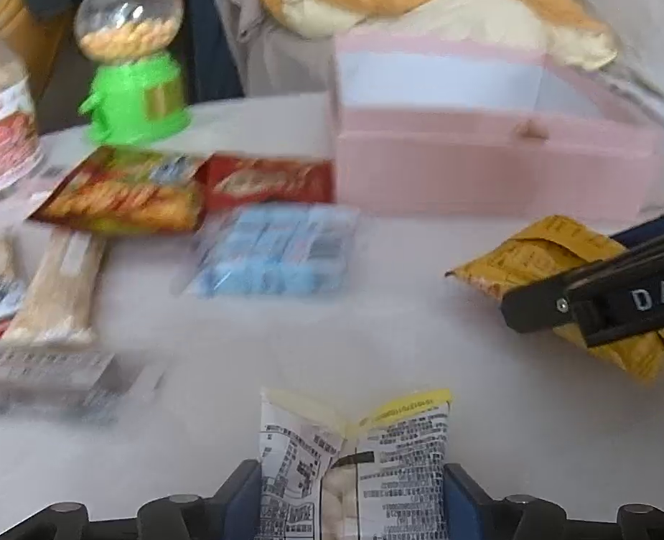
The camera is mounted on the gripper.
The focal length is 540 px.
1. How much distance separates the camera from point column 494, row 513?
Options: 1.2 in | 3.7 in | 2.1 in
3.7 in
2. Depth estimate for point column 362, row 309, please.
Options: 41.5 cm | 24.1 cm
24.1 cm
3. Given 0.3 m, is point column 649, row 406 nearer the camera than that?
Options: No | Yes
Yes
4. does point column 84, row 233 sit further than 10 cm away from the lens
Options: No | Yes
Yes
